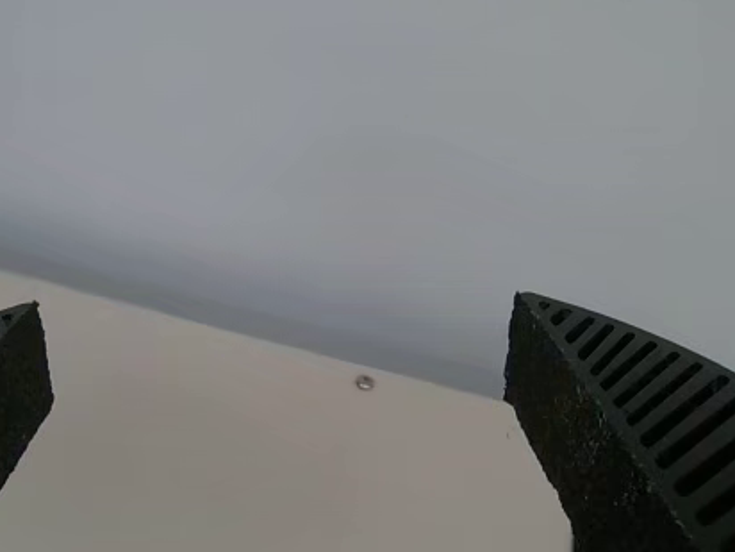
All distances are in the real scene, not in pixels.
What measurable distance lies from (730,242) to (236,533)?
36.4 centimetres

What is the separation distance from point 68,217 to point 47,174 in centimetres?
4.0

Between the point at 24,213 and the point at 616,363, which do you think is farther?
the point at 24,213

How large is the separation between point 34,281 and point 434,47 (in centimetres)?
37.0

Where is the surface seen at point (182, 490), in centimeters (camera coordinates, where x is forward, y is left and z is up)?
(42.2, 11.5, -13.3)

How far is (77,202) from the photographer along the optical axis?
56.8 cm

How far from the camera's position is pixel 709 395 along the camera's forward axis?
0.294 ft

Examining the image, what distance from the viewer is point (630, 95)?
0.43 metres

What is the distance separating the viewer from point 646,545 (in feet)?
0.26

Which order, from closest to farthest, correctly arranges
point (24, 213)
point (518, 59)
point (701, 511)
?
point (701, 511) → point (518, 59) → point (24, 213)

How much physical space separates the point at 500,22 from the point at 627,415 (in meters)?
0.37

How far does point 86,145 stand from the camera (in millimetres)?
533

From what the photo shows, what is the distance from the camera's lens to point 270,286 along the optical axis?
22.53 inches

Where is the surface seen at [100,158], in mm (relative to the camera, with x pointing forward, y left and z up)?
(537, 207, 91)

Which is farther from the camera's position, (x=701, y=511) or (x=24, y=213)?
(x=24, y=213)

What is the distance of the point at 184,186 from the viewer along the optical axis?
536mm

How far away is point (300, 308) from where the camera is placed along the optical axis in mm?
578

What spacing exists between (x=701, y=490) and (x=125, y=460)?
418 millimetres

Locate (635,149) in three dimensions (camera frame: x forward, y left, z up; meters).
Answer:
(0.448, -0.165, 0.077)

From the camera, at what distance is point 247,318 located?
0.59 meters

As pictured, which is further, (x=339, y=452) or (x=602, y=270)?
(x=602, y=270)

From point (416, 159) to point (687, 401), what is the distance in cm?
40.6

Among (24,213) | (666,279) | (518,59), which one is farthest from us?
(24,213)
